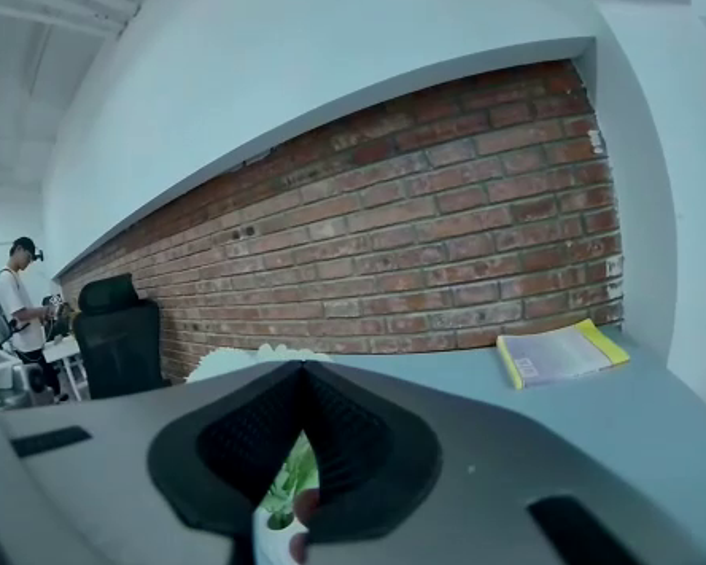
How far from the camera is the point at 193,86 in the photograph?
539 millimetres

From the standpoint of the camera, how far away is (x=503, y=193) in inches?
20.66

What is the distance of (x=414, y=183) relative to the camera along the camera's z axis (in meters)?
0.578

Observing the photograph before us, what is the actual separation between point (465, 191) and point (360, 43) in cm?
42.9

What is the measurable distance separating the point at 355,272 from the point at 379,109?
45.6 cm

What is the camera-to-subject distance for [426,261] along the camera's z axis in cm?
61.7

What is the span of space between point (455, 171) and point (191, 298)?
110.9 cm

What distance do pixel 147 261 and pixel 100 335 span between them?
0.463m

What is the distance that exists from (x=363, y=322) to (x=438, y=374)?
24.7cm

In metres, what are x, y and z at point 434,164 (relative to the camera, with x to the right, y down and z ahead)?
(0.213, -0.285, 0.552)

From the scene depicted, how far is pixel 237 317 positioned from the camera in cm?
86.0

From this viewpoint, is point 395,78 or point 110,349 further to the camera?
point 110,349

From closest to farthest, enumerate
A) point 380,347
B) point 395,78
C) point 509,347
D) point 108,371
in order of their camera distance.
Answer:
point 395,78 < point 509,347 < point 380,347 < point 108,371

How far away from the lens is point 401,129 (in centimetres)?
54.8

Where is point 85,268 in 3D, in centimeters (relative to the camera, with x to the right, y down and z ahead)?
(-258.8, -3.2, 148.0)

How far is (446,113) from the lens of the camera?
0.508 metres

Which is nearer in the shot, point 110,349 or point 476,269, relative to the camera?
point 476,269

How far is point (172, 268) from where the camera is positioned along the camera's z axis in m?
0.939

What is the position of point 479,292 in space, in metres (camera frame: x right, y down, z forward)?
(0.320, 0.030, 0.597)

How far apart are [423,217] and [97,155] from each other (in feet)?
6.114

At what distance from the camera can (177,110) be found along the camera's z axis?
581mm

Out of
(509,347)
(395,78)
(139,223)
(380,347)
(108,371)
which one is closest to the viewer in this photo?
(395,78)

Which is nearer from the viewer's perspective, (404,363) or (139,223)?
(404,363)
